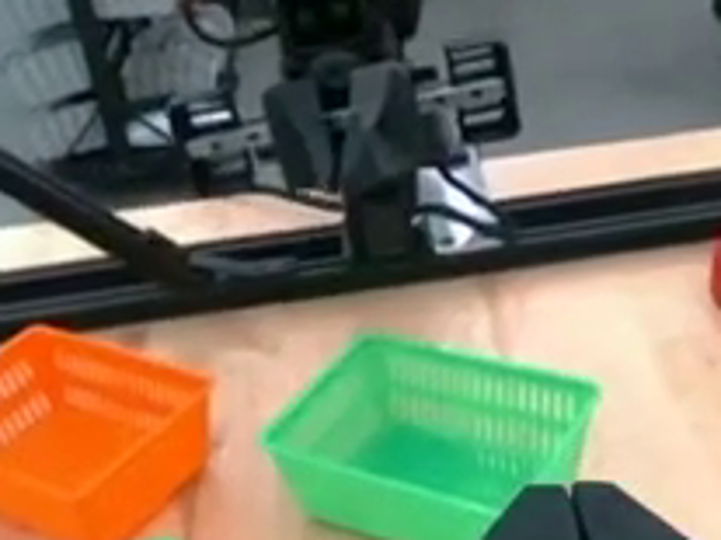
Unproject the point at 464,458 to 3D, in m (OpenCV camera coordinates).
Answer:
(0.059, 0.104, 0.619)

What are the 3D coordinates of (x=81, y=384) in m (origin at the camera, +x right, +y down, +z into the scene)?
(-0.165, 0.070, 0.691)

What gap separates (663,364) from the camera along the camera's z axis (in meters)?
0.667

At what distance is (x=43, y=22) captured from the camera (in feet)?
8.207

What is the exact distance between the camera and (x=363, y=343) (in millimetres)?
635

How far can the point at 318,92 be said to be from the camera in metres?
0.591

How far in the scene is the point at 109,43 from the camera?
8.209 ft

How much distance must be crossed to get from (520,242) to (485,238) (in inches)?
0.98

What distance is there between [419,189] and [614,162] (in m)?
0.171

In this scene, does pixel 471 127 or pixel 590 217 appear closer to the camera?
pixel 471 127

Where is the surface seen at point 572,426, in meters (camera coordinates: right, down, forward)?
(0.105, 0.077, 0.548)

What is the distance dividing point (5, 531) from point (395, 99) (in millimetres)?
315

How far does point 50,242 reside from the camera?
35.22 inches

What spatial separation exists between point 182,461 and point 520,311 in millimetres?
245

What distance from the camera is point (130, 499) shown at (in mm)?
593

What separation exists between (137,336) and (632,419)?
0.342 m

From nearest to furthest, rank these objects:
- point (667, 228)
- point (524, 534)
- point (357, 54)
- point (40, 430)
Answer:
point (524, 534)
point (357, 54)
point (40, 430)
point (667, 228)

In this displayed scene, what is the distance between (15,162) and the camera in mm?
736

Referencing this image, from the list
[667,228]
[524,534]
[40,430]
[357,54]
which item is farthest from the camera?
[667,228]

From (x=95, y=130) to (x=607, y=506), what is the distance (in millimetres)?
2584

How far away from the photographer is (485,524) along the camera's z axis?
0.518m

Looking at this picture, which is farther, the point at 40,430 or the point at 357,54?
the point at 40,430

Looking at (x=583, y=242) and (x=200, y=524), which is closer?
(x=200, y=524)
